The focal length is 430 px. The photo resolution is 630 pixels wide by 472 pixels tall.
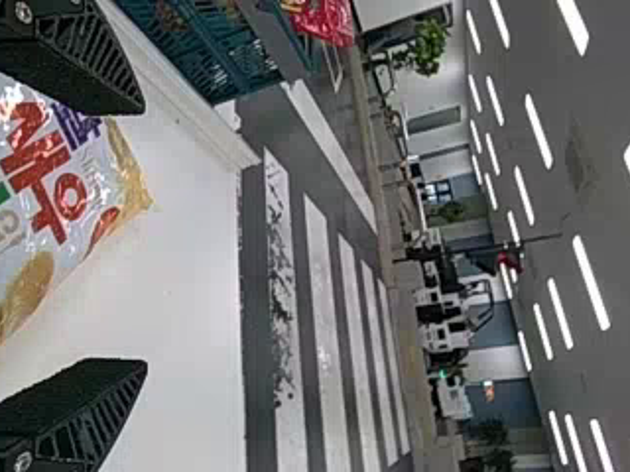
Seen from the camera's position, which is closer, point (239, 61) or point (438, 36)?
point (239, 61)

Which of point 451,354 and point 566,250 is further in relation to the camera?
point 451,354

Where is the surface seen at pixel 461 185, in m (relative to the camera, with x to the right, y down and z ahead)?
(4.053, -1.396, 11.940)

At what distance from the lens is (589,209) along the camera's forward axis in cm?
511.6

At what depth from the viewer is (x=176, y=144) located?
1.610ft

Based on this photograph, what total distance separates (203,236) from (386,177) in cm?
739.6

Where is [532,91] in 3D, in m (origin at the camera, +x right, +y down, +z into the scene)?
(3.206, -2.141, 6.349)

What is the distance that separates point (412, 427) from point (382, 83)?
685.3 centimetres

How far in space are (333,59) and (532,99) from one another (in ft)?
9.883

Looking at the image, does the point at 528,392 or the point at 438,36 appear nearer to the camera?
the point at 438,36

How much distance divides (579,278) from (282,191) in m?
5.091

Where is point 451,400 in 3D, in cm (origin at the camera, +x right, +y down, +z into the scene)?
(260.8, 314.5, 822.5)

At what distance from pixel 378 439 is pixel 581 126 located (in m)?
4.042

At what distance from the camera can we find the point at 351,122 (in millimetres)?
6611

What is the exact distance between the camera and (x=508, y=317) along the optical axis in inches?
508.79

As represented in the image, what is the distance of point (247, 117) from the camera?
2.685 m

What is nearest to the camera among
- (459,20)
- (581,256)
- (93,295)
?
(93,295)

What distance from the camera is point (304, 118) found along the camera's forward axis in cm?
399.9

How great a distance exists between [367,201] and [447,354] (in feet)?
16.806

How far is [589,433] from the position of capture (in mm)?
7357

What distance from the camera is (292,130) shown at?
3562 mm

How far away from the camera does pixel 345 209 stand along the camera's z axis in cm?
490.1

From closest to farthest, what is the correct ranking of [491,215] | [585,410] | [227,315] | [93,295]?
1. [93,295]
2. [227,315]
3. [585,410]
4. [491,215]
